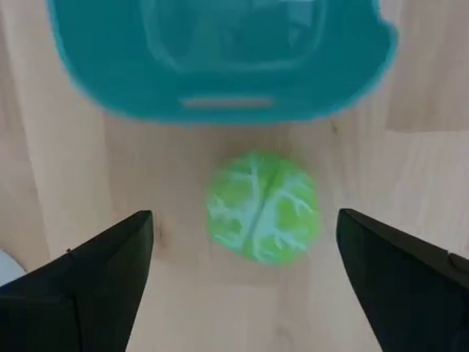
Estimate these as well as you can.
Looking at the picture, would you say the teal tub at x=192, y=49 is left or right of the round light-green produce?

left

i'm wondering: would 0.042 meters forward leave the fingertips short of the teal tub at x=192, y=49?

yes

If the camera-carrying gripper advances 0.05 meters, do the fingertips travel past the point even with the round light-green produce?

yes

